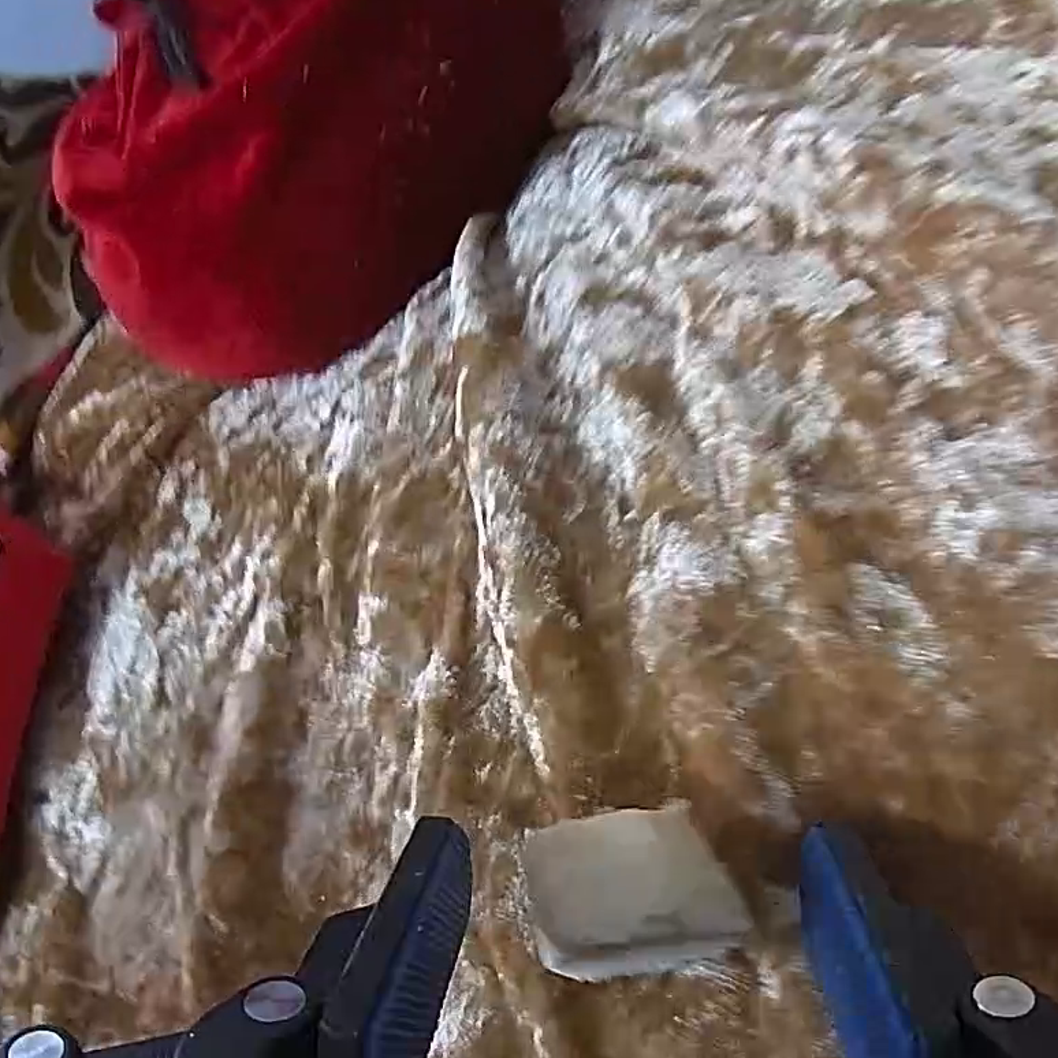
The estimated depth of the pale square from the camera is 11 cm.
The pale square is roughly 3 cm across.
